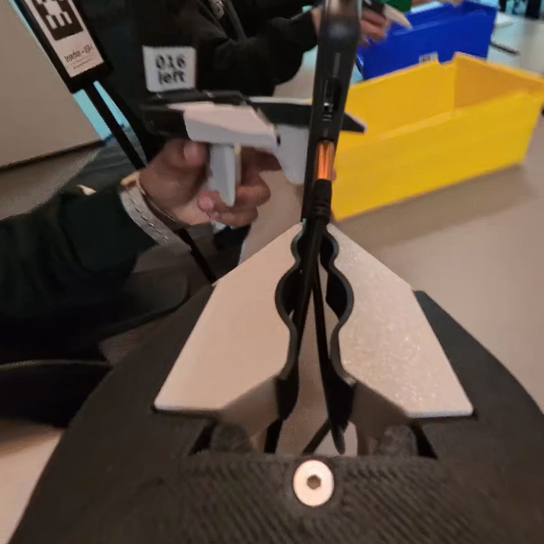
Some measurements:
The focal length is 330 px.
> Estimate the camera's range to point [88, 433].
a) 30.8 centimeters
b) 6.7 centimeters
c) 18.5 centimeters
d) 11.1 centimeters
b
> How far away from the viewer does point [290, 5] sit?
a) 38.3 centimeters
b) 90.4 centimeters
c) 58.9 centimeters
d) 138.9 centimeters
b
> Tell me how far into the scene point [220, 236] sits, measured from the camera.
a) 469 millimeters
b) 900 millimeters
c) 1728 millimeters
c
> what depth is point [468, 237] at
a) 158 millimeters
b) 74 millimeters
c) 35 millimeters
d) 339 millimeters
d
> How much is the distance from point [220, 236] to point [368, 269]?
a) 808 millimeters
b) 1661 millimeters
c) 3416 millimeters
b
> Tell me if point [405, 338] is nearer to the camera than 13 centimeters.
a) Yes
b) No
a
